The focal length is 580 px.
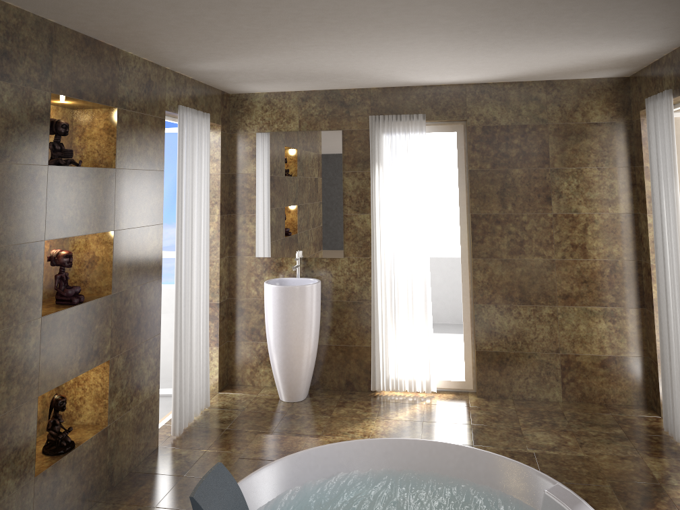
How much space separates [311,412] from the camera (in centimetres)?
469

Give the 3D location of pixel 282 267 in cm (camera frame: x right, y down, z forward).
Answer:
(-49, 9, 513)

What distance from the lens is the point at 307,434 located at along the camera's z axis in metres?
4.32

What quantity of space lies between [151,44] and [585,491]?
3.31 meters

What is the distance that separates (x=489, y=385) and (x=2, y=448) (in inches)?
134

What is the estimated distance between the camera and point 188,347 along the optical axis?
172 inches

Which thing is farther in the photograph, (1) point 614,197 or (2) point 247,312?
(2) point 247,312

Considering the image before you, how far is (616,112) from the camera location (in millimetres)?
4476

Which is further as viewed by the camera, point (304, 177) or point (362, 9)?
point (304, 177)

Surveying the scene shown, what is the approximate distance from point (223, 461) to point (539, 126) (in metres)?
3.29

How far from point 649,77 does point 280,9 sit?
2.88m

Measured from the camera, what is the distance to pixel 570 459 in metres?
3.62

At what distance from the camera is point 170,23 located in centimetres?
277

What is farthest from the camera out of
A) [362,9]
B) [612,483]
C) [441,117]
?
[441,117]

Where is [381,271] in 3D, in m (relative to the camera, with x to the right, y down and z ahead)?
(0.34, 0.13, 4.94)

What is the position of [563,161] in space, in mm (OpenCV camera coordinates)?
(1784, -734, 4596)

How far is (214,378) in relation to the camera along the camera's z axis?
5.13 metres

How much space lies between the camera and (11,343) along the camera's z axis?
2713 millimetres

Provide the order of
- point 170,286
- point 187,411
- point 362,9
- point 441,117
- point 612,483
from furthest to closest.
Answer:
point 170,286 → point 441,117 → point 187,411 → point 612,483 → point 362,9

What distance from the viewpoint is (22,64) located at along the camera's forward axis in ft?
8.37

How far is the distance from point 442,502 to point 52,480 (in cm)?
190

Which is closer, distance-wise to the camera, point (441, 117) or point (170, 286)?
point (441, 117)

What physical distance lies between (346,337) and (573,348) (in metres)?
1.78
